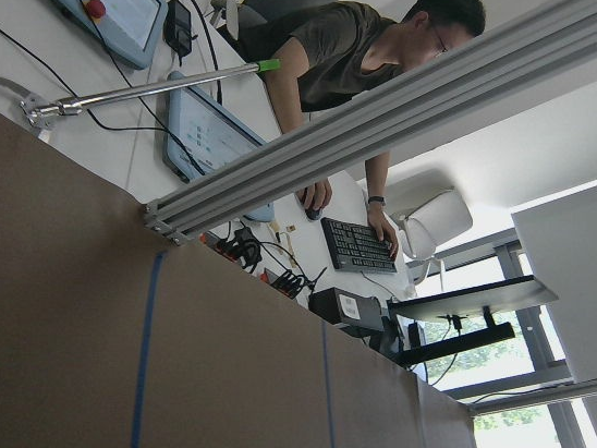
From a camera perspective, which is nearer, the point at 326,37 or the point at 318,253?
the point at 318,253

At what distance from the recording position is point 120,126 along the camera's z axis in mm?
811

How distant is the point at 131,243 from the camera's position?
60.4cm

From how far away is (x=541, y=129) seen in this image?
230.7 centimetres

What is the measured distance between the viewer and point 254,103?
125.5 centimetres

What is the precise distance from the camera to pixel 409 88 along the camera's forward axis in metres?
0.475

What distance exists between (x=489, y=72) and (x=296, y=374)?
54.6cm

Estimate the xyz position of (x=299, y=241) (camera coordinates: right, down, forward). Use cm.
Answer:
(0.1, 4.1, 120.4)

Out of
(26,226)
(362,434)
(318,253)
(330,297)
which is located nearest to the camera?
(26,226)

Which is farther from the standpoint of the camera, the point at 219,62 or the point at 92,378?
the point at 219,62

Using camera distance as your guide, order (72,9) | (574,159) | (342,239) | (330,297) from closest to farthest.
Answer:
1. (72,9)
2. (330,297)
3. (342,239)
4. (574,159)

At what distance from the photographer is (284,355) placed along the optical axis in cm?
79.9

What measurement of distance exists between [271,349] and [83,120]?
445 mm

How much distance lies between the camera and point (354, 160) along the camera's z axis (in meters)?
0.547

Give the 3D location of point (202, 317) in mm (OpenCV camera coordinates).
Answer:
(-127, 123, 668)

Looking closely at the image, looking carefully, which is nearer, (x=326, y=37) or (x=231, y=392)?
(x=231, y=392)

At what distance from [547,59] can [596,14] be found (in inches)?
1.94

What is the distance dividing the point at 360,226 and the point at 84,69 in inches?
37.33

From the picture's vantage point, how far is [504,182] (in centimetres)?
263.2

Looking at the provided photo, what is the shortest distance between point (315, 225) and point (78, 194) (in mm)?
804

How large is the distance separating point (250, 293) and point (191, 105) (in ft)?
1.312

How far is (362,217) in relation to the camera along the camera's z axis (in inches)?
64.02

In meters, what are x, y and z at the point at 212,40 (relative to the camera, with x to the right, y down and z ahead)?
(-0.200, -0.427, 1.173)
